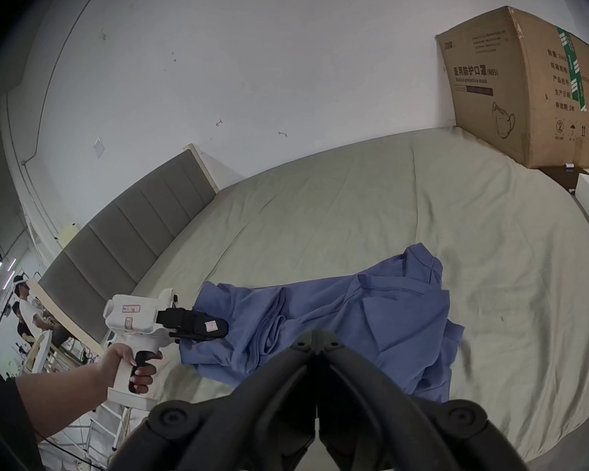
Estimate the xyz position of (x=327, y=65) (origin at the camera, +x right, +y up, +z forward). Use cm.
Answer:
(13.6, 82.8, 79.0)

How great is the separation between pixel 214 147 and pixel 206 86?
0.397 meters

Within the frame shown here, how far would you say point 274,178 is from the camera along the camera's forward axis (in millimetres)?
968

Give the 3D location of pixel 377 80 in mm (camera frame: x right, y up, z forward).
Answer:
(379, 758, 777)

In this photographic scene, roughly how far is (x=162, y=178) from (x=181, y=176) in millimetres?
139

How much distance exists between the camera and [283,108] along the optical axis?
97.9 centimetres

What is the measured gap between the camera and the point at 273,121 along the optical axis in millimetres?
1036

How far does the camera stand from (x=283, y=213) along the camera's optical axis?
61.9 centimetres

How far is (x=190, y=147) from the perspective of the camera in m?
1.193

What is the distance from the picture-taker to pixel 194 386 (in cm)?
27.1

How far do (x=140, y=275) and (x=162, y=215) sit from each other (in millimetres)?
328

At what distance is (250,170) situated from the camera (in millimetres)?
1250

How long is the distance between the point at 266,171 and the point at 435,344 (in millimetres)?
1171

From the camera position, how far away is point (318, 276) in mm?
361

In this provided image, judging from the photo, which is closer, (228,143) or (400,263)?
(400,263)

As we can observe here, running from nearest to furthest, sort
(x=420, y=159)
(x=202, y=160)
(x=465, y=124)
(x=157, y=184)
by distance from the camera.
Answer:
(x=420, y=159) < (x=465, y=124) < (x=157, y=184) < (x=202, y=160)

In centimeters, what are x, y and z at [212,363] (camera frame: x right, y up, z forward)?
(-13.5, -20.1, 27.6)

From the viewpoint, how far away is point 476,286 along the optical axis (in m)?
0.210

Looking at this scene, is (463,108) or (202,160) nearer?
(463,108)

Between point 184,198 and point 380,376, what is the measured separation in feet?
4.126

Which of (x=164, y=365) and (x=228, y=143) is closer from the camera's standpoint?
(x=164, y=365)

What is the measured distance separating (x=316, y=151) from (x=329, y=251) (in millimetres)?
849

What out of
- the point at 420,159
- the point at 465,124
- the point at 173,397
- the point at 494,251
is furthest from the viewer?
the point at 465,124
